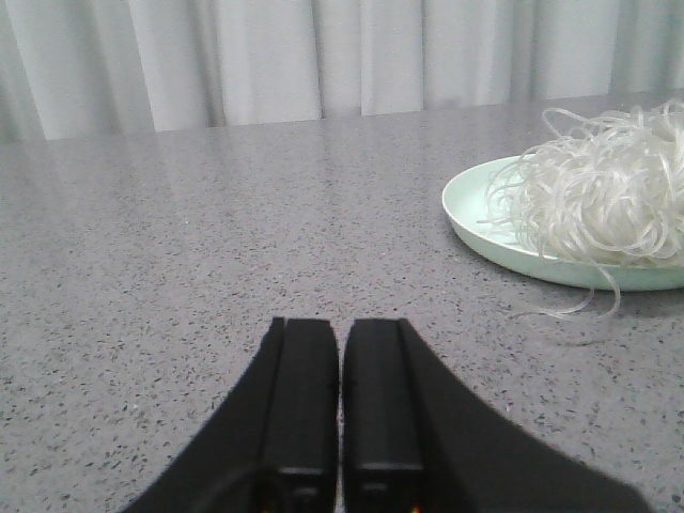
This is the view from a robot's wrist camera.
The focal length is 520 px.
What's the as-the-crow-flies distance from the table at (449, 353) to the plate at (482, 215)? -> Around 150 millimeters, point to point.
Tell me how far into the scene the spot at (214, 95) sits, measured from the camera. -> About 716 millimeters from the camera.
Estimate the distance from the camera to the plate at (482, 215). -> About 363 millimeters from the camera.
